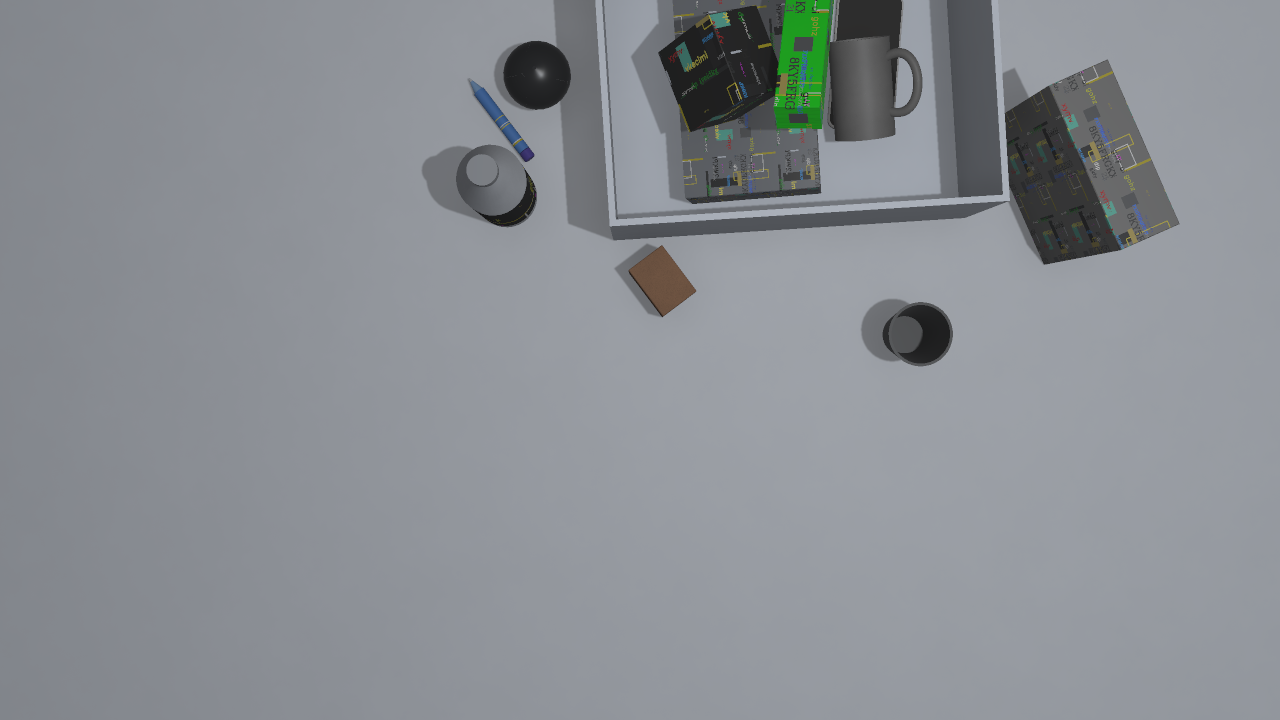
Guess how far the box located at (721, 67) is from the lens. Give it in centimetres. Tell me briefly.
The box located at (721, 67) lies at roughly 121 cm from the camera.

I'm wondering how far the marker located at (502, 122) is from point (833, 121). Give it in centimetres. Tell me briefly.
Point (833, 121) and the marker located at (502, 122) sit about 37 cm from each other.

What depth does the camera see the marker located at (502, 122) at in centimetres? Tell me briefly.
The range from the camera to the marker located at (502, 122) is 138 cm.

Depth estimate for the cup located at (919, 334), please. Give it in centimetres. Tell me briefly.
The distance from the camera to the cup located at (919, 334) is 139 cm.

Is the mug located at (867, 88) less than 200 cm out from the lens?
Yes

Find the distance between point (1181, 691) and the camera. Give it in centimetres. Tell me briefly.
The distance from the camera to point (1181, 691) is 140 cm.

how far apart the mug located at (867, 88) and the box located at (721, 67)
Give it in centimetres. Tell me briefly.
distance from the mug located at (867, 88) to the box located at (721, 67) is roughly 19 cm

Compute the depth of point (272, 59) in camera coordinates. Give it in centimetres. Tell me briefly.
In camera coordinates, point (272, 59) has a depth of 139 cm.

